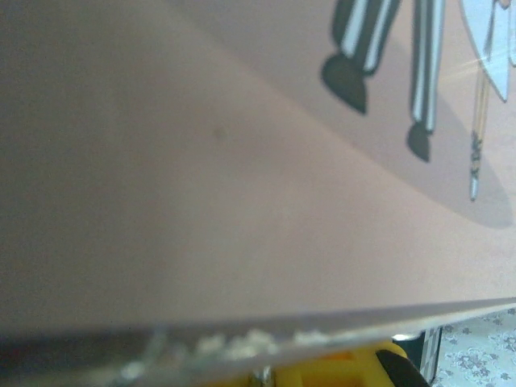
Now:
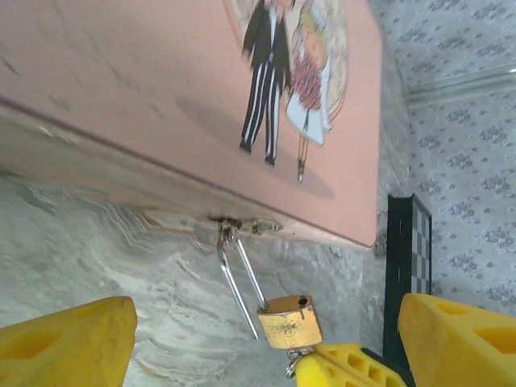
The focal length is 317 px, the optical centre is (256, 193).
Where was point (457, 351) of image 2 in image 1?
on the gripper
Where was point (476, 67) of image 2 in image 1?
out of view
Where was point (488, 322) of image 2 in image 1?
on the gripper
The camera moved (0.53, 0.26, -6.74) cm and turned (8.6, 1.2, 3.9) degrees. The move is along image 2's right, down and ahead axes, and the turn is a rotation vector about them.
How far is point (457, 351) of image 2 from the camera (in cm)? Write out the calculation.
Same point in image 1: it moves with the camera, so can't triangulate
Estimated depth ≈ 6.5 cm
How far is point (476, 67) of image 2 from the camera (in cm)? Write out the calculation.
Same point in image 1: out of view, so can't triangulate
Estimated depth ≈ 68.0 cm
